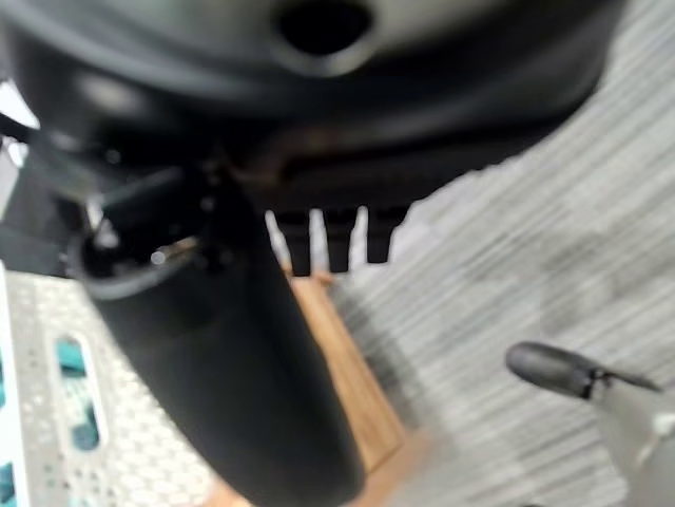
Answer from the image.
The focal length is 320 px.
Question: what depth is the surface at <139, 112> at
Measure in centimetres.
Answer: 4.9

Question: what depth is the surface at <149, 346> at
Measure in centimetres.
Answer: 8.1

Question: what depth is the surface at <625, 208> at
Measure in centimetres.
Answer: 50.8

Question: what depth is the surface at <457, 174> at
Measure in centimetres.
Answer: 6.8

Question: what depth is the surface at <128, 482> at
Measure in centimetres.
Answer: 24.6

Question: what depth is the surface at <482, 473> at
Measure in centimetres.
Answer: 58.7

